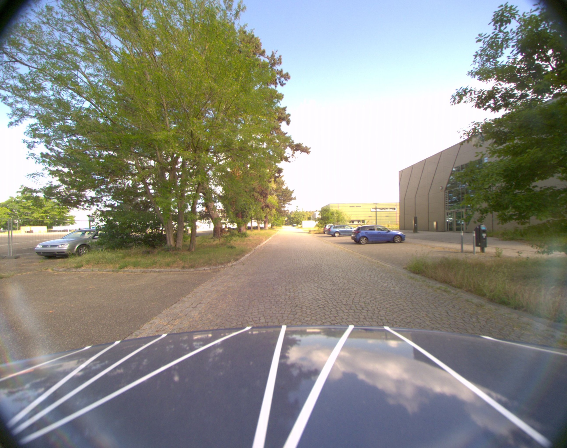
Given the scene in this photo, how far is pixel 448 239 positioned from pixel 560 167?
1407 centimetres

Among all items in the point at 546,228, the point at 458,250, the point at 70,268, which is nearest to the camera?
the point at 546,228

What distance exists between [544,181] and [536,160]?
5.37 ft

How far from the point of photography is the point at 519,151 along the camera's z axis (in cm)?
473

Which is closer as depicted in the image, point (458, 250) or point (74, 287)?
point (74, 287)

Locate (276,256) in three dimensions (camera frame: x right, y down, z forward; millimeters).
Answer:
(-431, 1619, 10564)

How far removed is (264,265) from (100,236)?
8.71m

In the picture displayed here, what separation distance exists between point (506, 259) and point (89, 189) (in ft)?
61.3

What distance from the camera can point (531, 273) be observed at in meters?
5.65

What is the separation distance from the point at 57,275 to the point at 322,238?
20761 mm

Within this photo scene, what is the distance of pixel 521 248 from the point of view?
10.9m

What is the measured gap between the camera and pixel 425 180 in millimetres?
27389

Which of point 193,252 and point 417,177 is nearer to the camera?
point 193,252

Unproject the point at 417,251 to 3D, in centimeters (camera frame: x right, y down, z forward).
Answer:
(775, 148, 1162)

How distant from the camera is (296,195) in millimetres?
49632

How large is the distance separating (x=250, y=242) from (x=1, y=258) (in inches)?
533

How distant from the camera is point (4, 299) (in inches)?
187

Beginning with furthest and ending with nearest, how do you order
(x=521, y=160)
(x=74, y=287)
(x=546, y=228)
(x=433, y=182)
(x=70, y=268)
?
(x=433, y=182) > (x=70, y=268) > (x=74, y=287) > (x=521, y=160) > (x=546, y=228)

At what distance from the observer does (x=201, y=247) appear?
13696 mm

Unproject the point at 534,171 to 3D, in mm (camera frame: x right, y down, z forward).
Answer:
(5237, -1143, 4180)

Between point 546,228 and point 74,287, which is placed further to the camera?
point 74,287

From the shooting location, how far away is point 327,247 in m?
14.4

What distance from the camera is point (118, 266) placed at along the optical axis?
740 centimetres
